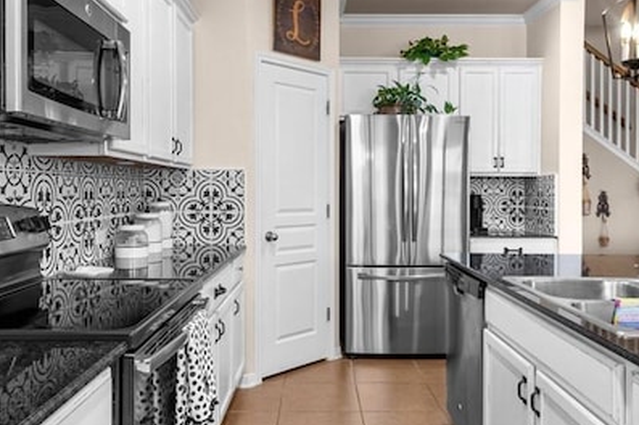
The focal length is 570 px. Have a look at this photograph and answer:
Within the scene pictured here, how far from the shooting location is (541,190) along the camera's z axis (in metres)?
4.73

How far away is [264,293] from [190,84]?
4.59 ft

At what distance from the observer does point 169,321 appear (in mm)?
1678

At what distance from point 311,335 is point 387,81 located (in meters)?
2.15

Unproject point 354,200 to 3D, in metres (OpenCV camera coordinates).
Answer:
(0.26, -0.09, 4.20)

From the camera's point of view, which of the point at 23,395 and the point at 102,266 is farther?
the point at 102,266

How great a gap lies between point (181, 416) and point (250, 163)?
6.91 feet

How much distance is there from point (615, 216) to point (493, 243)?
1766 millimetres

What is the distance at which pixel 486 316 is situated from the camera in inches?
93.7

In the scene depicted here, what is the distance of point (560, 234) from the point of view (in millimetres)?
4515

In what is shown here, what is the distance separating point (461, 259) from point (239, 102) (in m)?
1.70

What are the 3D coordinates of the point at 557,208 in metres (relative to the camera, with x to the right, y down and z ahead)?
(1.87, -0.04, 4.48)

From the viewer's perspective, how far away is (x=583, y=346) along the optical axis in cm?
152

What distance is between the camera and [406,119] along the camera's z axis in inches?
166

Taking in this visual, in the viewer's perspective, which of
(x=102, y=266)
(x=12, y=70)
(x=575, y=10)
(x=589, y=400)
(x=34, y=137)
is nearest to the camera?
(x=12, y=70)

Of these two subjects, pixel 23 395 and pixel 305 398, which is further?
pixel 305 398

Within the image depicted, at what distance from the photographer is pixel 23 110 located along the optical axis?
1291 mm

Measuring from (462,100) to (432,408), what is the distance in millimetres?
2549

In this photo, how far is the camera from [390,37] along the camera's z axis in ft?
16.3

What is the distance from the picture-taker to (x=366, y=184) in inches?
166

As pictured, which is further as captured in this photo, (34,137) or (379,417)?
(379,417)

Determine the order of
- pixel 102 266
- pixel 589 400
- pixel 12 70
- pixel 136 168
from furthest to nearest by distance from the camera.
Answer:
1. pixel 136 168
2. pixel 102 266
3. pixel 589 400
4. pixel 12 70

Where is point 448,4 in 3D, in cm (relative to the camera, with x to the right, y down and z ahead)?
(107, -173, 465)
